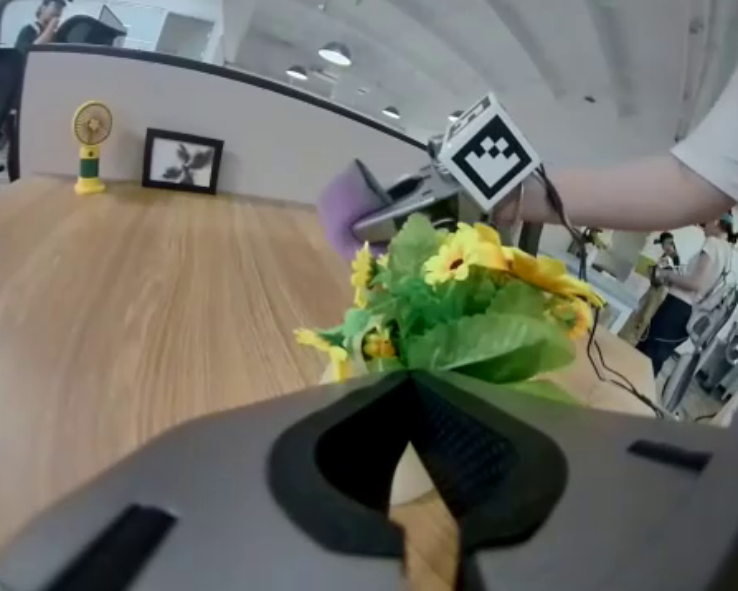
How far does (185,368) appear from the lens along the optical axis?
0.171 meters

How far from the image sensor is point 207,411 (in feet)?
0.502

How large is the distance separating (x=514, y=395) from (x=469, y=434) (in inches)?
0.96

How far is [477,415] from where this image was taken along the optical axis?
0.075 metres

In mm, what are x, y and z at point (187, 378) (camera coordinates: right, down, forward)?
(-132, 64, 165)

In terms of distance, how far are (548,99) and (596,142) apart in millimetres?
1335

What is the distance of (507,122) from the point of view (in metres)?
0.142

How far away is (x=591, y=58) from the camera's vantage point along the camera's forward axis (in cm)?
162.6

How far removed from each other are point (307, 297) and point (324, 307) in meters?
0.024

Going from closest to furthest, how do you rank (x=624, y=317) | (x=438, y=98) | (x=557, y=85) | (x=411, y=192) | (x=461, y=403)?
1. (x=461, y=403)
2. (x=411, y=192)
3. (x=624, y=317)
4. (x=557, y=85)
5. (x=438, y=98)

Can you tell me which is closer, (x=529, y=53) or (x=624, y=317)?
(x=624, y=317)

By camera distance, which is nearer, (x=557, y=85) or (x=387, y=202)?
(x=387, y=202)

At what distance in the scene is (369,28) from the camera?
295.4 cm

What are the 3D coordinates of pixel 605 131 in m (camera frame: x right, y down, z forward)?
(4.223, -2.820, 2.626)

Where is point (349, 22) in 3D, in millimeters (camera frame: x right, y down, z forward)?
(-562, -4781, 2847)

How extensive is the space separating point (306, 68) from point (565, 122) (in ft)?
18.734

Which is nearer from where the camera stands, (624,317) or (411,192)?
(411,192)

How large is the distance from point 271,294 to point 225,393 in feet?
0.425

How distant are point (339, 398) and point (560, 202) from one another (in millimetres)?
302

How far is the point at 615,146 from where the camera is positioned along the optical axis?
101.30 inches

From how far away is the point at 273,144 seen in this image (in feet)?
1.547

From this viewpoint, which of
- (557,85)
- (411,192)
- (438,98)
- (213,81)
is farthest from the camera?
(438,98)

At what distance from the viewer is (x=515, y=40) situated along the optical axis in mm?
2097
